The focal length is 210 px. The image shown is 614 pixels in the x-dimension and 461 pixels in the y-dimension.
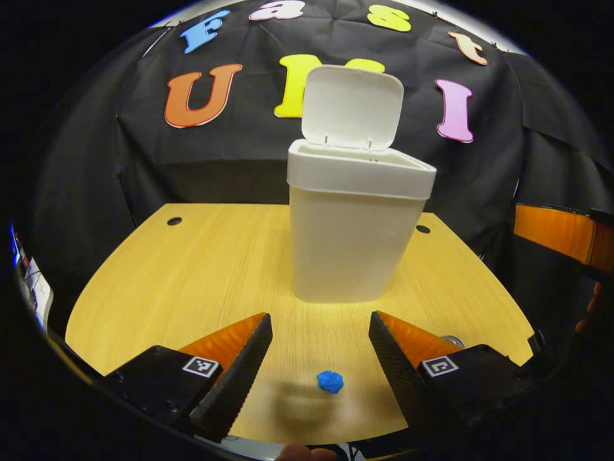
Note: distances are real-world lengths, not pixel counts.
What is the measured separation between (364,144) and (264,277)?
1.374 feet

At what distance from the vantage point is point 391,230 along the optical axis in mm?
273

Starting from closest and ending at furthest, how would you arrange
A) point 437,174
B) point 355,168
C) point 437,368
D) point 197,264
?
point 437,368 < point 355,168 < point 197,264 < point 437,174

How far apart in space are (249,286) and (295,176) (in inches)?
11.71

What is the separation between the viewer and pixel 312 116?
0.40 m

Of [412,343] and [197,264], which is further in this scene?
[197,264]

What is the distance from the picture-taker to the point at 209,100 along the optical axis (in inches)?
23.61

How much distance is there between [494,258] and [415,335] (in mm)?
1349

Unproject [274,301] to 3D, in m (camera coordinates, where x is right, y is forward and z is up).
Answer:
(-0.068, 0.382, -0.158)

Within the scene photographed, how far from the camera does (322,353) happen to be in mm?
276

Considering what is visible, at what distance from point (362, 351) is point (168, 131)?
1057mm

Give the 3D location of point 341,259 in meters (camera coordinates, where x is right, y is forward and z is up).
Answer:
(0.052, 0.308, -0.051)

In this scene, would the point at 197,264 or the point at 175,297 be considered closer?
the point at 175,297

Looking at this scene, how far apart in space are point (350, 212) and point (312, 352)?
256mm

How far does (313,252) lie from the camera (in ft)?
0.99

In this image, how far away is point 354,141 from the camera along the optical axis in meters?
0.43

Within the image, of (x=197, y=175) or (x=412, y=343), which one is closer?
(x=412, y=343)

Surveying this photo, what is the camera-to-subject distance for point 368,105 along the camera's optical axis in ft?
1.23

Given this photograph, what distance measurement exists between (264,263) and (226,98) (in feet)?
2.39

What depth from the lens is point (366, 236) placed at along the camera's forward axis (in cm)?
28.0

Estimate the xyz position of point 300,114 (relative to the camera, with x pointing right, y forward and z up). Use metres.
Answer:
(-0.035, 0.677, 0.508)

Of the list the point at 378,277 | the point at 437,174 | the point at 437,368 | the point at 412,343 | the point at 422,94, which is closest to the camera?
the point at 437,368

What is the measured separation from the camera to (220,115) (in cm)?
64.5
